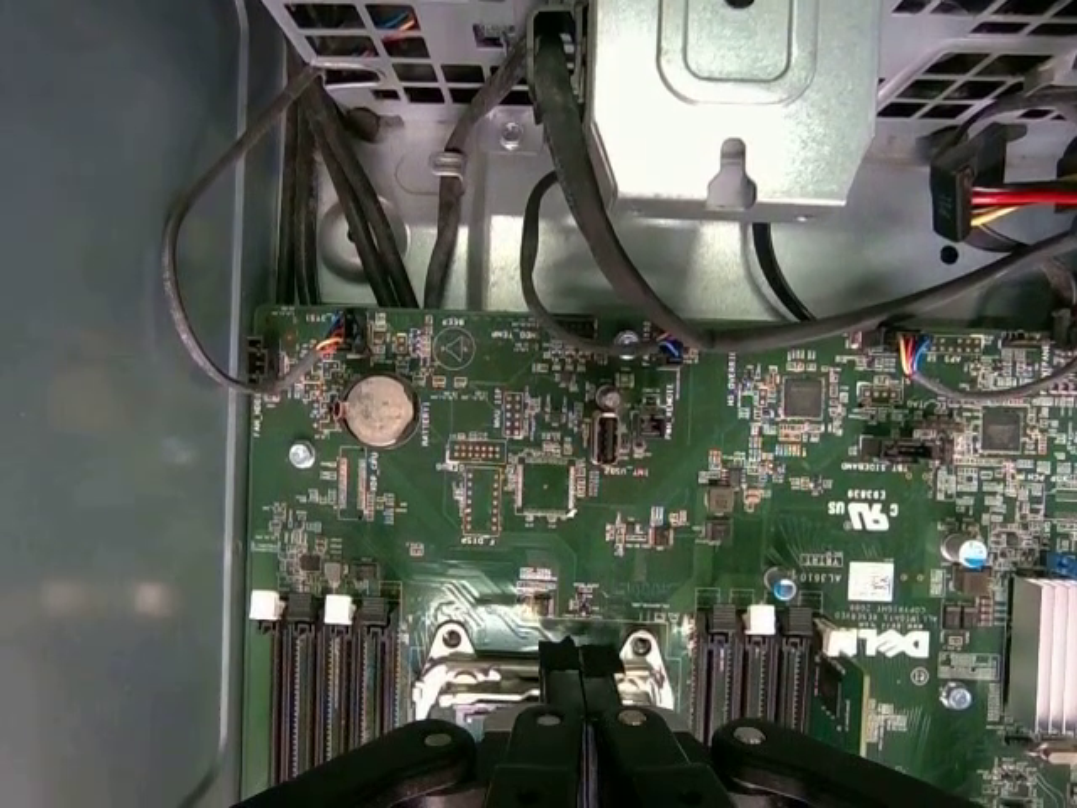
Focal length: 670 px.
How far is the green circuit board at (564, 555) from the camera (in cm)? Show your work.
True span ≈ 23.3 cm
Edges: (250, 550), (1043, 564)
Span in pixels = sqrt((1043 - 250)^2 + (564 - 550)^2) = 793 px
Depth = focal length * true span / span in pixels = 670 * 23.3 / 793 = 19.7 cm
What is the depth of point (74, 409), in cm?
12.9
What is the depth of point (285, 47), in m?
0.195
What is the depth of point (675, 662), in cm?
19.5
